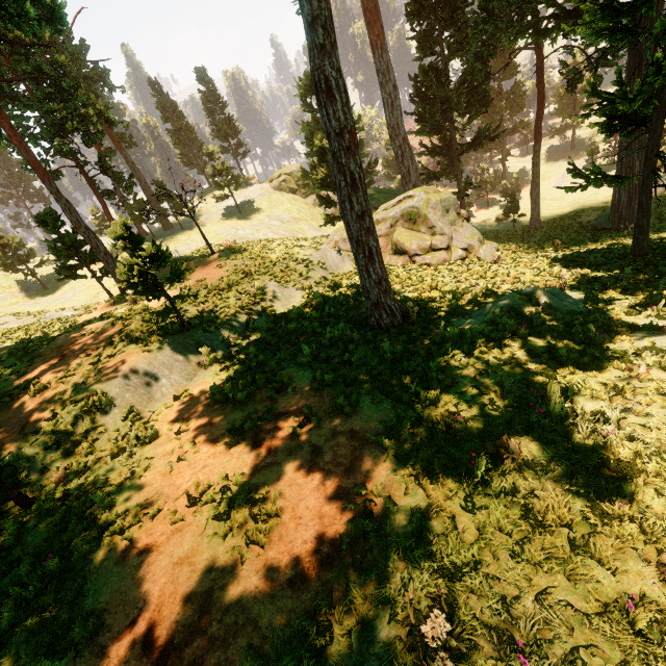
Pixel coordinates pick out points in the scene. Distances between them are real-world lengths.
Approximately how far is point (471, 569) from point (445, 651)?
0.96 metres

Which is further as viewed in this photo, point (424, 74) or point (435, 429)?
point (424, 74)

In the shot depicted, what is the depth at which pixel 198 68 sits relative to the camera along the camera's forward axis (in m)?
47.6

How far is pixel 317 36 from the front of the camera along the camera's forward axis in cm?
615

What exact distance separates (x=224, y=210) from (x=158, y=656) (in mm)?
51745

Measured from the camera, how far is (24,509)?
6445mm

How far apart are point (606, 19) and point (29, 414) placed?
18.8m

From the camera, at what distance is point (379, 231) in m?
19.4

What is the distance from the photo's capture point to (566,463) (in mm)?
4211

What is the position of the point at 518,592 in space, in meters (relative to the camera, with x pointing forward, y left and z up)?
(3.16, -1.76, -2.46)

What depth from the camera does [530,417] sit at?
5043mm

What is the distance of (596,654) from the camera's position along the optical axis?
104 inches

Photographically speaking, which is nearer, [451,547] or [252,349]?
[451,547]

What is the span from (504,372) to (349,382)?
10.2 ft

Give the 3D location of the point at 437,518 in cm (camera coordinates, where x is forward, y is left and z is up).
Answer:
(411, -129, -229)

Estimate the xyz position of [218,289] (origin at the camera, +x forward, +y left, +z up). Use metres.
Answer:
(14.02, 4.84, 1.82)

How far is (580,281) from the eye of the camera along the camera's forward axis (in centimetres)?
1151

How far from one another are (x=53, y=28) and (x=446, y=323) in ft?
70.3

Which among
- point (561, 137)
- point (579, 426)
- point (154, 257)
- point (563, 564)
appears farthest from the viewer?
point (561, 137)

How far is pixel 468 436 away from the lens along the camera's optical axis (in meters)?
5.12

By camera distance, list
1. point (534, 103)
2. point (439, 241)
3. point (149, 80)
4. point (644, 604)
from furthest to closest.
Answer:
point (534, 103), point (149, 80), point (439, 241), point (644, 604)

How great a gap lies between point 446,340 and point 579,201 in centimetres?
3944

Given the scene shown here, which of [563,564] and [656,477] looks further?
[656,477]
